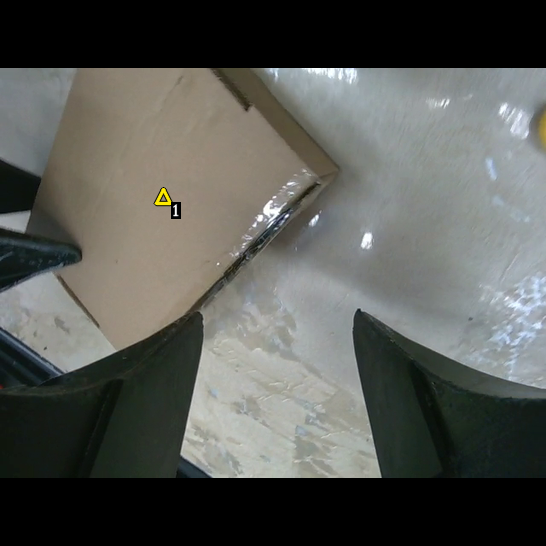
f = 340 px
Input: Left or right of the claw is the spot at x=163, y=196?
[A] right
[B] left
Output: B
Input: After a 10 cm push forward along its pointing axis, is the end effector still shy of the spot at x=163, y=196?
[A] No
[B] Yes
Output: A
